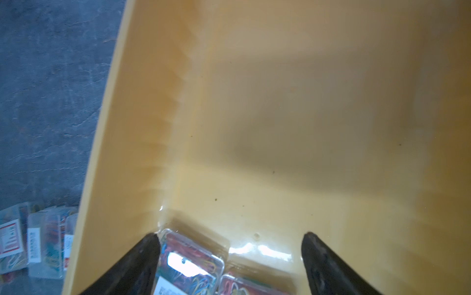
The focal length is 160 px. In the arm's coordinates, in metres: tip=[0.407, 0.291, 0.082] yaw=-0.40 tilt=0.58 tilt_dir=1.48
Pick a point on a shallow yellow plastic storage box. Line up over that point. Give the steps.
Shallow yellow plastic storage box: at (285, 117)
Going straight down, the gripper lands at: (244, 209)
Offset right in the picture: about 0.039 m
Offset up in the picture: about 0.082 m
Picture right, in the arm's axes = (cos(yaw), sin(yaw)) = (cos(-0.40), sin(-0.40)) = (0.921, -0.389)
Picture up, in the arm's axes = (-sin(yaw), cos(yaw)) = (0.389, 0.921)
Move = offset right * picture right + offset up * picture up = 0.039 * (0.921, -0.389) + 0.082 * (0.389, 0.921) = (0.068, 0.060) m
Goal = tip + move = (0.407, 0.291) + (0.068, 0.060) = (0.475, 0.351) m
Length of the move = sqrt(0.068^2 + 0.060^2) = 0.091 m
Lined up to begin with (within 0.02 m)? 0.091 >= 0.02, so no
